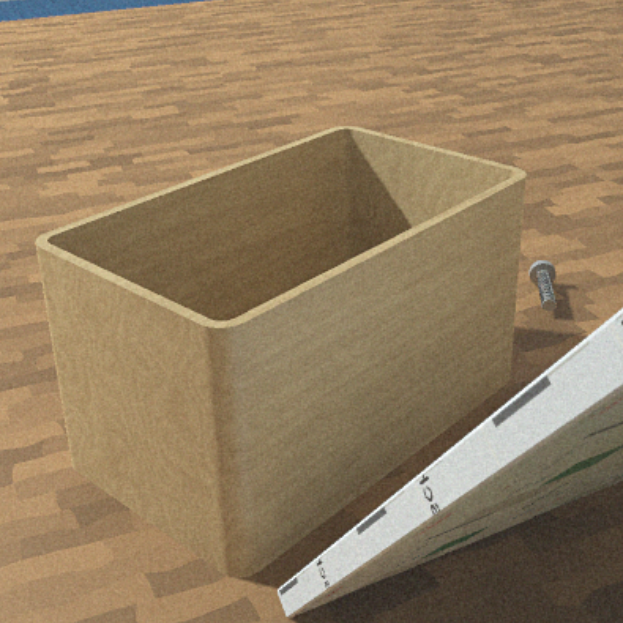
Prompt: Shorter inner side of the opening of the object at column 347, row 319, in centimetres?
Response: 6.6 centimeters

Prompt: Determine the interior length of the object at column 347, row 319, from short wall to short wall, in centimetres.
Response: 11.5 centimeters

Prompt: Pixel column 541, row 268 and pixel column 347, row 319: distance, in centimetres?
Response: 14.9 centimeters

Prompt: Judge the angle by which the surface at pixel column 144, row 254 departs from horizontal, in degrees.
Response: 90°

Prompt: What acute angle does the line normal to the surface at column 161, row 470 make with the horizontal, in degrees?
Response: 0°

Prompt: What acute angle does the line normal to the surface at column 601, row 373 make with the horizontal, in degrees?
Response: 0°

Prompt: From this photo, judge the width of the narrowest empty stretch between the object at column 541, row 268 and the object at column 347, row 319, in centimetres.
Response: 3.7 centimeters

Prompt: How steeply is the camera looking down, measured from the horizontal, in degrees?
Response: 29°

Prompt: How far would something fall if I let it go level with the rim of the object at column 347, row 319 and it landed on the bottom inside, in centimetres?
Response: 6.5 centimeters

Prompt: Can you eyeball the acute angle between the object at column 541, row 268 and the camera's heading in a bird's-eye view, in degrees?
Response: 8°

